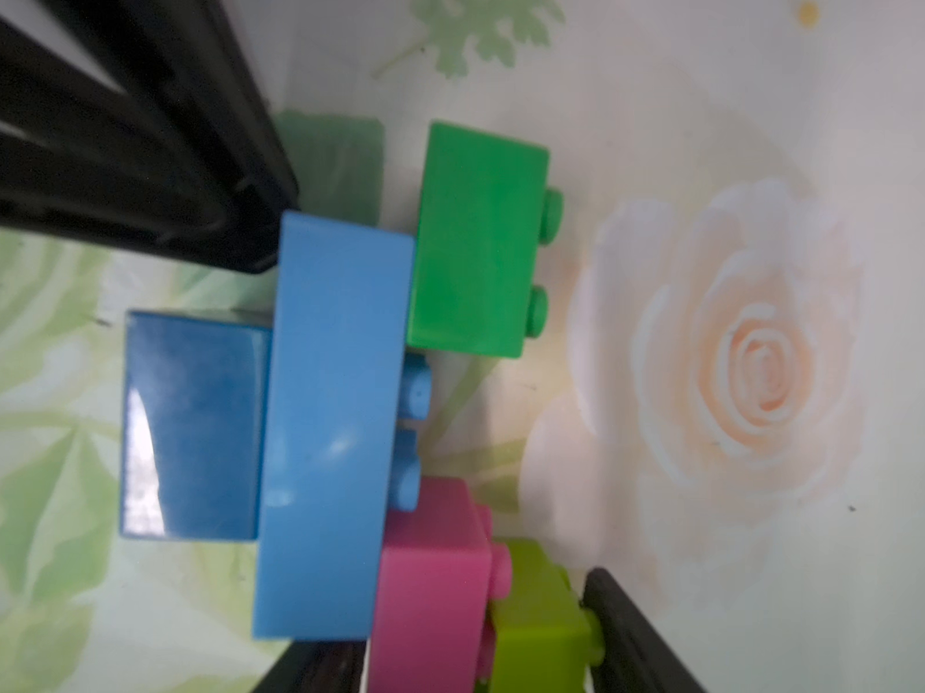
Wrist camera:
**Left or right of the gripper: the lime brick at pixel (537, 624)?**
right

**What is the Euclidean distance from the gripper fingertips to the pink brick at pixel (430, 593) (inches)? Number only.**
1

